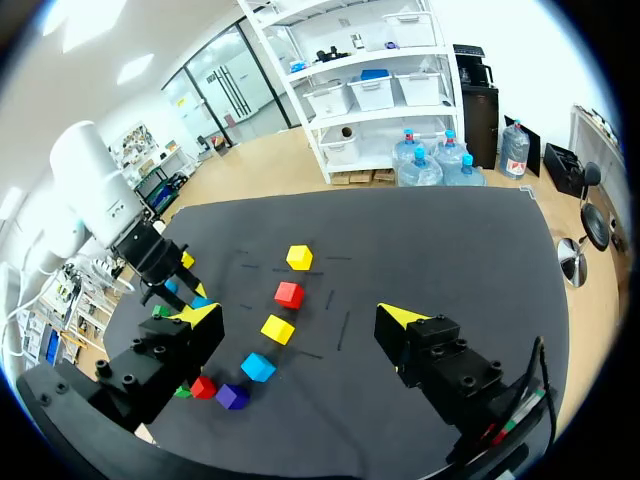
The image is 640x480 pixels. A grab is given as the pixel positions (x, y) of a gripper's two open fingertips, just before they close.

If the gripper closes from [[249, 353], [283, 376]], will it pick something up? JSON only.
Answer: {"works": true}

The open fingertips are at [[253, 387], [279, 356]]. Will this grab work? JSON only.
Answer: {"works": true}

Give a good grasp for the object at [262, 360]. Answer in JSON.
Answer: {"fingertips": [[253, 385], [277, 356]]}

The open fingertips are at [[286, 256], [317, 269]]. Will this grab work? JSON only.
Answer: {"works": true}

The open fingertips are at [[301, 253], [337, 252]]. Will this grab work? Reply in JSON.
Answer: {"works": false, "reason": "finger_hits_object"}

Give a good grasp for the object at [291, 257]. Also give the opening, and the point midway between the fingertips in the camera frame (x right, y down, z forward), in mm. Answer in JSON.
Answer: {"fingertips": [[285, 260], [320, 257]], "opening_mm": 66, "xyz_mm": [-5, 46, 364]}

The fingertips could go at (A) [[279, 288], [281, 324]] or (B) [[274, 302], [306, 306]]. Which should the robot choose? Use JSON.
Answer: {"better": "B", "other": "slips"}

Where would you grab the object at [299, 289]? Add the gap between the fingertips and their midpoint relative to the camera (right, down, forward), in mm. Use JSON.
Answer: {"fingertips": [[291, 281], [297, 315]], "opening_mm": 65, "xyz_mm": [-18, 101, 317]}

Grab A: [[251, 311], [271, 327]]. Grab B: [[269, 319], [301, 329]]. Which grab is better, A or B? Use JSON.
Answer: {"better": "B", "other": "finger_hits_object"}

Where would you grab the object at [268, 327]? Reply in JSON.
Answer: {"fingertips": [[257, 335], [307, 328]]}

